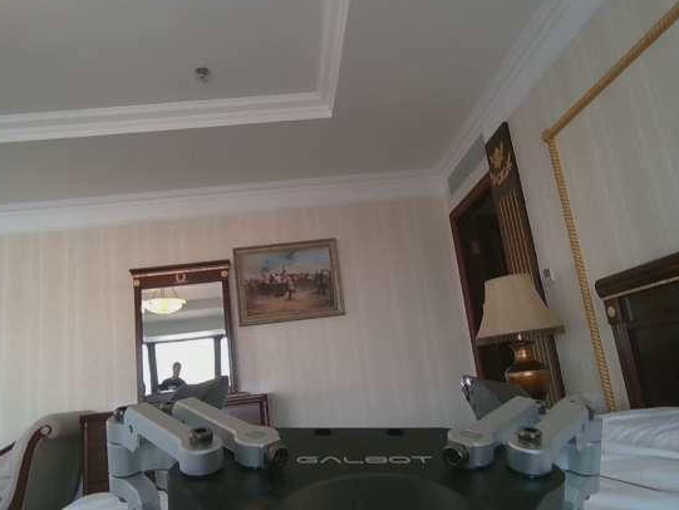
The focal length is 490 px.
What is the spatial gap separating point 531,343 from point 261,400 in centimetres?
164.3

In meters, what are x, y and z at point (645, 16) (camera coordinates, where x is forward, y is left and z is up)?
(1.845, -1.115, 0.867)

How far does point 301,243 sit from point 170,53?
174.0 centimetres

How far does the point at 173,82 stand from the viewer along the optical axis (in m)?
2.726

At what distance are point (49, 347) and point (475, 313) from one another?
10.310ft

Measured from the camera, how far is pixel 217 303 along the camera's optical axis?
3634 millimetres

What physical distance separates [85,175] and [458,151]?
104.40 inches

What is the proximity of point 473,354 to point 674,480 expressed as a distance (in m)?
3.051

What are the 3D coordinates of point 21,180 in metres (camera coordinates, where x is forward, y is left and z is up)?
(3.288, 2.176, 0.513)

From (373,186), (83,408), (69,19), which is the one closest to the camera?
(69,19)

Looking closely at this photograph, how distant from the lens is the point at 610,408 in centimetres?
216.4

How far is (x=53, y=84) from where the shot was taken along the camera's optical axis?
2587mm

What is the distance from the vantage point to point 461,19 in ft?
7.905

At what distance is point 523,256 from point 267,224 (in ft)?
6.366

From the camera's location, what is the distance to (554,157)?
2.474 meters

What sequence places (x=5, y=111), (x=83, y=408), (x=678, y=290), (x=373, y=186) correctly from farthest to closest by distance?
(x=373, y=186)
(x=83, y=408)
(x=5, y=111)
(x=678, y=290)

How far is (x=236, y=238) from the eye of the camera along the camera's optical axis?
3821mm

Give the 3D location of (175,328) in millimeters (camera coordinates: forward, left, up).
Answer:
(3555, 1210, -541)

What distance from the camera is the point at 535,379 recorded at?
2.388 metres

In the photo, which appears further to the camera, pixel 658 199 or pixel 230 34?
pixel 230 34

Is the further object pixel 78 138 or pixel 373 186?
pixel 373 186

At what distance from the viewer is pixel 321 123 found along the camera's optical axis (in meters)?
3.166

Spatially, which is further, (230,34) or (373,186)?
(373,186)
